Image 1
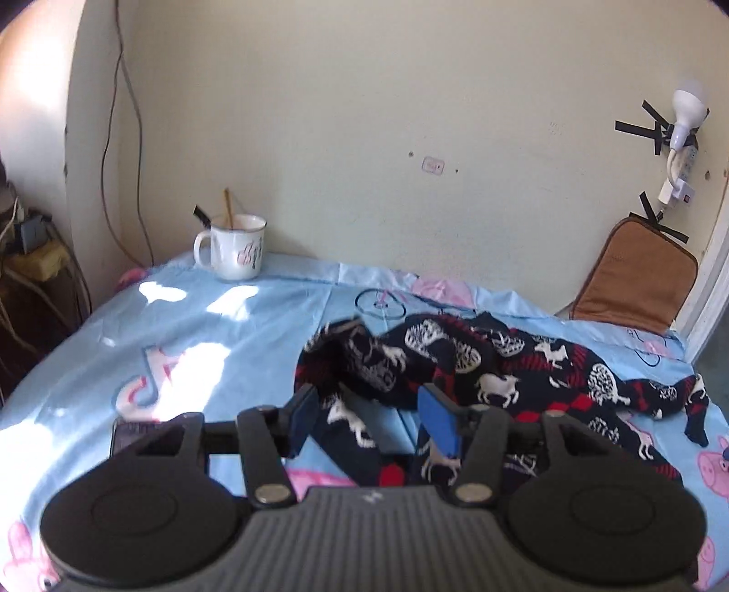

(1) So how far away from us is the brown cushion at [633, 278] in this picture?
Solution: That's 55 centimeters.
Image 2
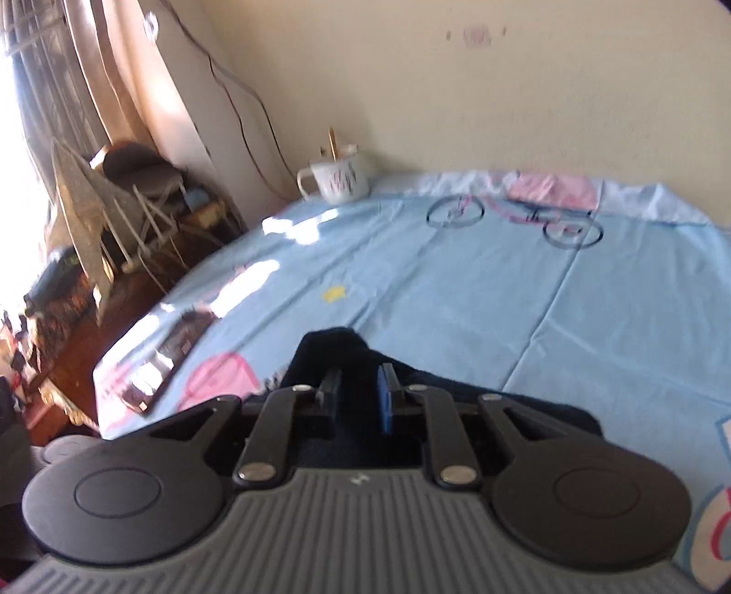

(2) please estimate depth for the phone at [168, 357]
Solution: Estimated at 39 centimeters.
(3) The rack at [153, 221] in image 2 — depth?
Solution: It's roughly 67 centimeters from the lens.
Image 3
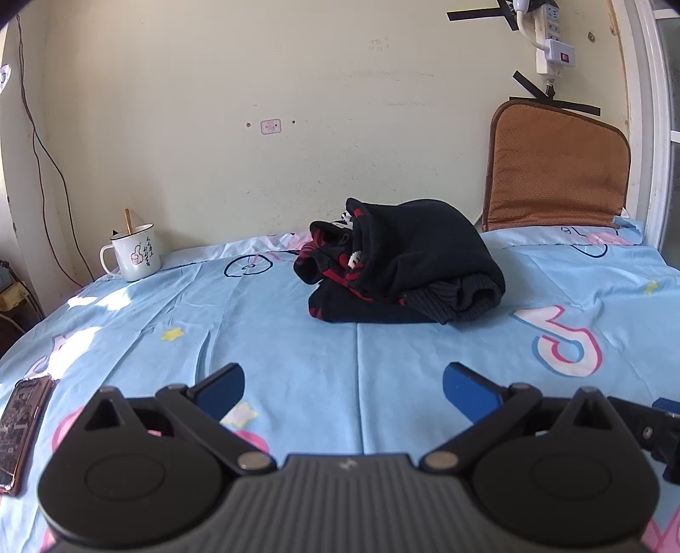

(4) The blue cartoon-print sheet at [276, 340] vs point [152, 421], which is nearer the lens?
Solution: Closer: point [152, 421]
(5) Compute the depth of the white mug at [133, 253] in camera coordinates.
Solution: The white mug at [133, 253] sits about 46 centimeters away.
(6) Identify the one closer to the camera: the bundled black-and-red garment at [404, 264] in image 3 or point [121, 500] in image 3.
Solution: The closer one is point [121, 500] in image 3.
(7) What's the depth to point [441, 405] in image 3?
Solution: Estimated at 20 centimeters.
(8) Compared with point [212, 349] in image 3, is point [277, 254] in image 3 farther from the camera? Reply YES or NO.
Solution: YES
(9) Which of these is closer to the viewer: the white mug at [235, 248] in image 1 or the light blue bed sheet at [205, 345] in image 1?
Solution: Should be the light blue bed sheet.
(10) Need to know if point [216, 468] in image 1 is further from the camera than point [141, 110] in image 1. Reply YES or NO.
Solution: NO
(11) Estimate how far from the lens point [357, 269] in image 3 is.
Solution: It's about 28 centimeters away.
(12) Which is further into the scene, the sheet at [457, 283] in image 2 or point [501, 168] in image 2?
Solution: Looks like point [501, 168] in image 2.
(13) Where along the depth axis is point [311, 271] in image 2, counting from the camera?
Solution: About 43 centimeters from the camera.
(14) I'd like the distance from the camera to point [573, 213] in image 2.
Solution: Estimated at 32 centimeters.
